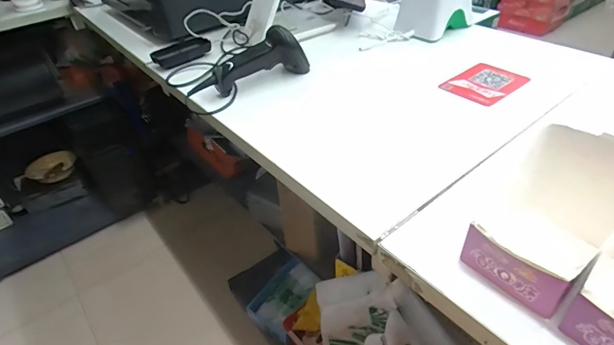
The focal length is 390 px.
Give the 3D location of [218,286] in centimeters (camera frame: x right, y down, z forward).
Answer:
(-40.3, 52.1, 177.7)

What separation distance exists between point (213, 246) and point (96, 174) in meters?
0.551

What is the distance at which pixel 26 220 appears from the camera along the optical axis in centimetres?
150.0

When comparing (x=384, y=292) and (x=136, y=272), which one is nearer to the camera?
(x=384, y=292)

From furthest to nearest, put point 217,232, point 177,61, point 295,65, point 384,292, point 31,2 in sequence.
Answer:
1. point 217,232
2. point 31,2
3. point 177,61
4. point 295,65
5. point 384,292

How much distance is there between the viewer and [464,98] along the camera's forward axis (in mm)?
585

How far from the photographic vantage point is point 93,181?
1424 mm

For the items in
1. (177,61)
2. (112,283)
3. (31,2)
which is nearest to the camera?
(177,61)

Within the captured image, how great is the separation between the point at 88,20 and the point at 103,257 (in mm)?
794

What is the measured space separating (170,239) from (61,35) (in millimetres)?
849

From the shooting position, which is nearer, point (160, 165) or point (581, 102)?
point (581, 102)

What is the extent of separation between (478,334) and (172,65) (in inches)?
25.96

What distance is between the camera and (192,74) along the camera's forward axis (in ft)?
2.308

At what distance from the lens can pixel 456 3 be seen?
73.9 cm

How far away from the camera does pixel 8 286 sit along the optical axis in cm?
134.2

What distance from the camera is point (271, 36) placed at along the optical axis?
636 millimetres

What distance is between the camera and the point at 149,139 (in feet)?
4.261

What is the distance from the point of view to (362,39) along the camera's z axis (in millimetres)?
794

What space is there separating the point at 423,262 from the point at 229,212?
4.223ft

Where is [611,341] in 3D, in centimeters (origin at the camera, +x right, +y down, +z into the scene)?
(20.9, 11.6, 26.7)

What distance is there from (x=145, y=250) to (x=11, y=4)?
85.0cm

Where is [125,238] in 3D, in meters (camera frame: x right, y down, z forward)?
(-0.656, 0.239, 1.409)
